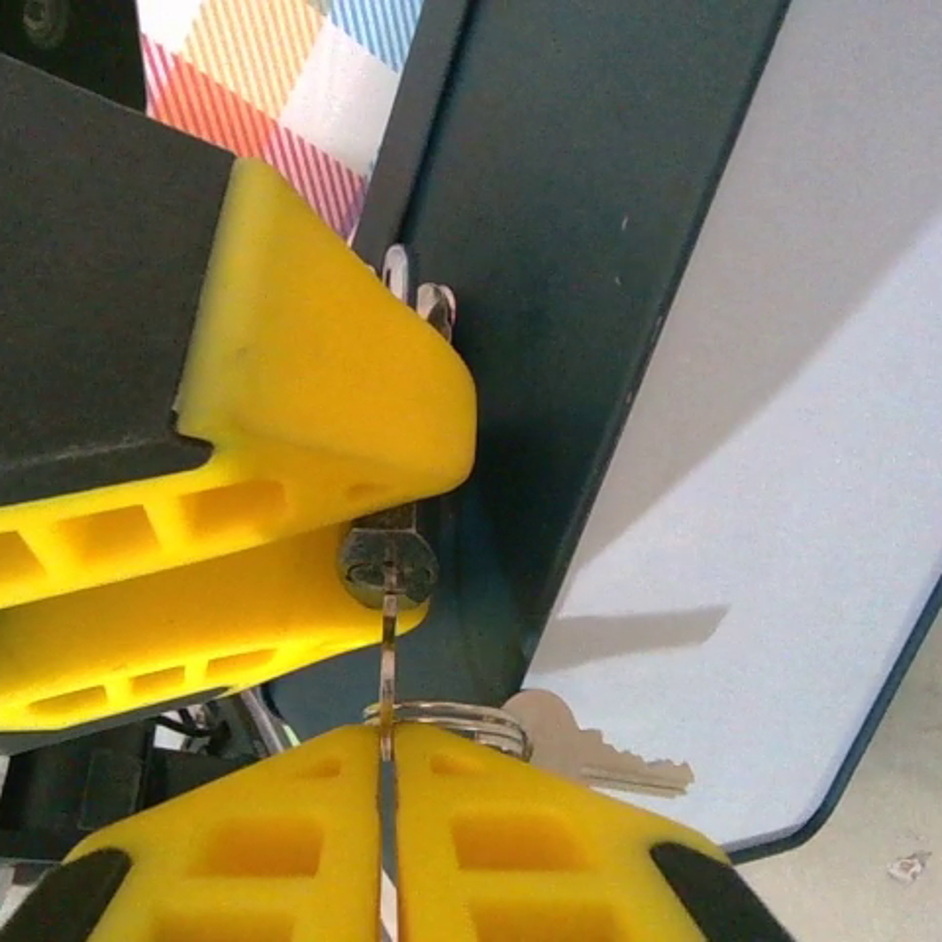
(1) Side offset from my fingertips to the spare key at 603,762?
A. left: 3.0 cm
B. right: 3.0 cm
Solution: B.
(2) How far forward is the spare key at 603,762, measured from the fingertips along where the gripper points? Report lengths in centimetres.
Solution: 1.0 cm.
